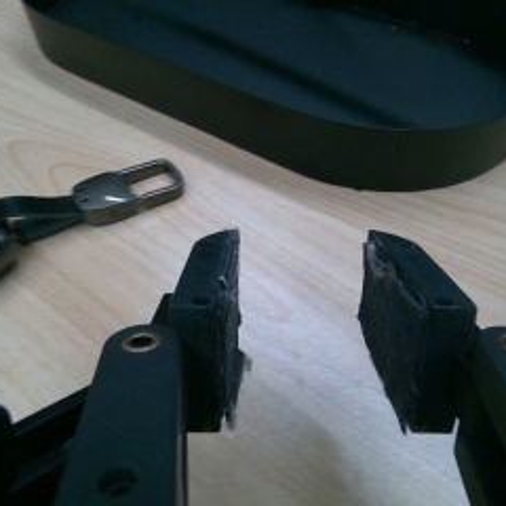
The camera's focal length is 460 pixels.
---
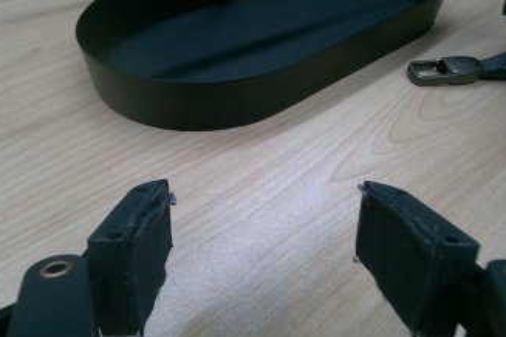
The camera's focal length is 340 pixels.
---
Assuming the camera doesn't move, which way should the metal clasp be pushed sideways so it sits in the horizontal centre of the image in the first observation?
Right.
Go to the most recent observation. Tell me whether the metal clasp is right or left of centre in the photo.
Right.
